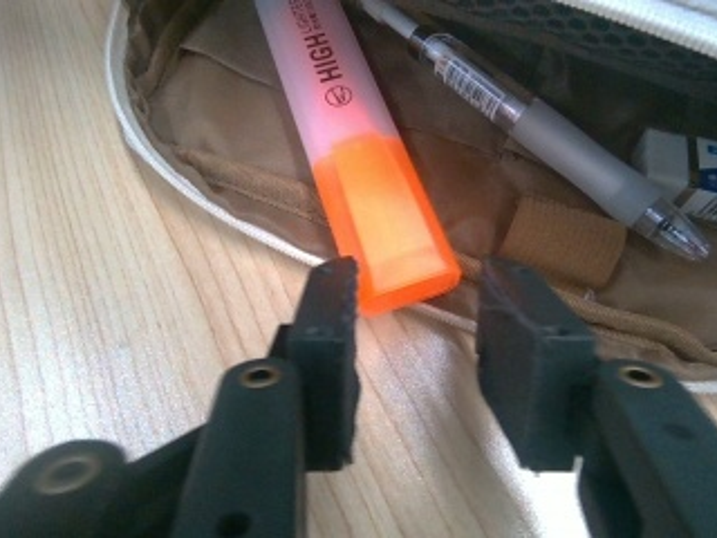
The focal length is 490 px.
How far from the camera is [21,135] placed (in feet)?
0.53

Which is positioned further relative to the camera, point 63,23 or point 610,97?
point 63,23

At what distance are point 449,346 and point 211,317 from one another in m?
0.06

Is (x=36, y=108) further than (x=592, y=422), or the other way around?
(x=36, y=108)

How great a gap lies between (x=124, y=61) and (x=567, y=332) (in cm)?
14.6

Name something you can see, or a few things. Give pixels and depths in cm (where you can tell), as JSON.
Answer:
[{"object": "clear pen", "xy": [550, 124]}, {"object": "highlighter", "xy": [368, 169], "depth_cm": 12.2}]

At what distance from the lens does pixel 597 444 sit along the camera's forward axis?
67mm

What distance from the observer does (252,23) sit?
0.530 ft

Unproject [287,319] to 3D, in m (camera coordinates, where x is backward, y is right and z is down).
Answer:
(-0.128, -0.018, 0.013)

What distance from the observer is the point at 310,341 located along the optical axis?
0.234 feet

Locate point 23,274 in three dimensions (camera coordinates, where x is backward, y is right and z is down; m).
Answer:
(-0.139, -0.094, 0.002)

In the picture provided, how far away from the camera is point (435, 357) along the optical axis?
0.12 meters

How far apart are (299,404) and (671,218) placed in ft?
0.31

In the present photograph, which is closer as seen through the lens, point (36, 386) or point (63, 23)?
point (36, 386)

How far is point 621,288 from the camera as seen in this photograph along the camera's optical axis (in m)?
0.12

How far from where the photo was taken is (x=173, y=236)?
0.14m

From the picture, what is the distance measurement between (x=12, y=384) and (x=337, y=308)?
9.9 centimetres

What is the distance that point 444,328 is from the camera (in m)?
0.12
